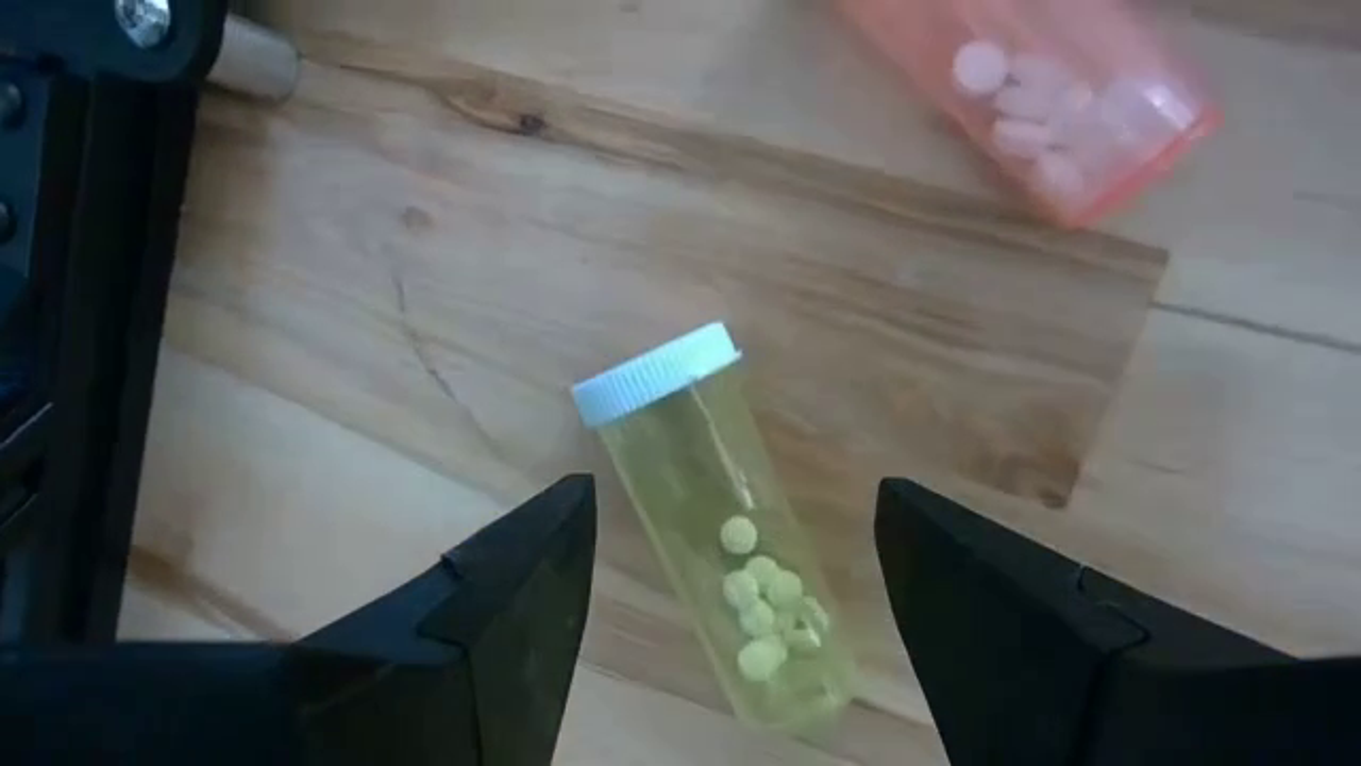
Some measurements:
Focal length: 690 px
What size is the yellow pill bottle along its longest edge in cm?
7.1
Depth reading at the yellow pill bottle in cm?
11.9
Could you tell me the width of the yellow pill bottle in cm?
2.5
